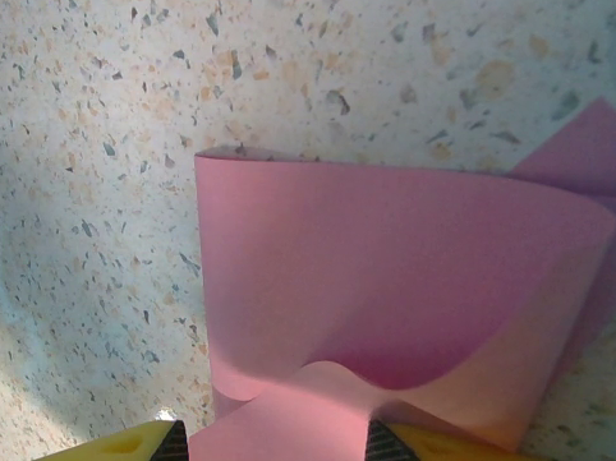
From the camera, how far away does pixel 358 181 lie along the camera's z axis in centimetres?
7.9

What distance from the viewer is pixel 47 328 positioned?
0.531 feet

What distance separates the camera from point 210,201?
98 mm

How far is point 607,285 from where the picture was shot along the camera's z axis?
64 mm

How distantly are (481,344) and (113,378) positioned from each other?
0.368 feet

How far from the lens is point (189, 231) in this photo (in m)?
0.107

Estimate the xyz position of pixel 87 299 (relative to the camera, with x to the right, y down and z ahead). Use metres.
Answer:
(-0.064, 0.020, 0.141)

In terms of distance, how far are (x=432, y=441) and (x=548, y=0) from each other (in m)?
0.063

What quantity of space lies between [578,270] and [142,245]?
0.298 ft

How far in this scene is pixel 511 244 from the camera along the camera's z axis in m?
0.069

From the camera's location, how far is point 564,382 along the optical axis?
0.229ft

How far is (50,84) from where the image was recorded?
123mm

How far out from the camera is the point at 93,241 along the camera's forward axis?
130mm

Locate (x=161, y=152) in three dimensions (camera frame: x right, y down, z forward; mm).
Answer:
(-31, -16, 105)

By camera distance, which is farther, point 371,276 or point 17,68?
point 17,68

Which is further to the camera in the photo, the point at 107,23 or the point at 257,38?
the point at 107,23

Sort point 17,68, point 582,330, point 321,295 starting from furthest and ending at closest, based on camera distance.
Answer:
point 17,68 > point 321,295 > point 582,330

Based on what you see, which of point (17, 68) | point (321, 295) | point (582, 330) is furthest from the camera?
point (17, 68)

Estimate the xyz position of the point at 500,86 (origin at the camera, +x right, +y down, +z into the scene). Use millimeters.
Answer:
(24, -18, 66)

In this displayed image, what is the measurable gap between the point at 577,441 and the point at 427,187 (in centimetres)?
4.1

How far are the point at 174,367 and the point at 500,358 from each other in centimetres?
8.1

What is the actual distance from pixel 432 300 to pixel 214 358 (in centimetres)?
5.5
